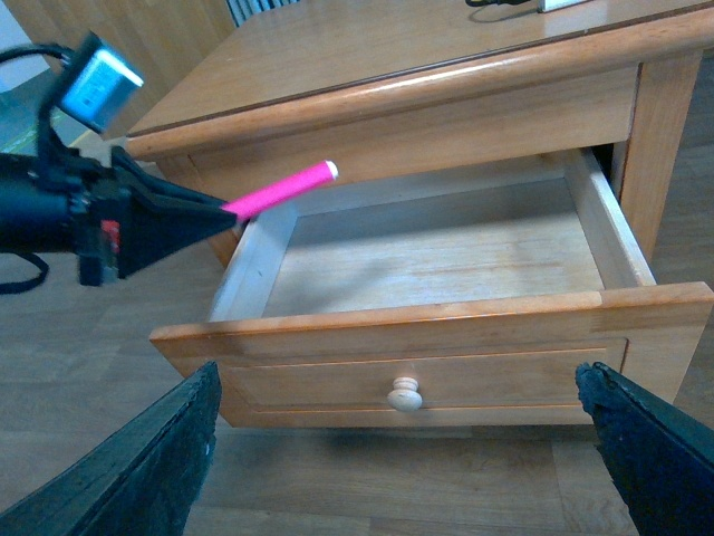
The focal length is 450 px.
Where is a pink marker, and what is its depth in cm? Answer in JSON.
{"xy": [280, 190], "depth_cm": 31.3}
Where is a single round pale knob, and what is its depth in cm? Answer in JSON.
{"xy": [404, 393], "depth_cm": 32.2}
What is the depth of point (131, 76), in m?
0.238
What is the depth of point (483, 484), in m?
0.583
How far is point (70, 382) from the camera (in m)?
0.962
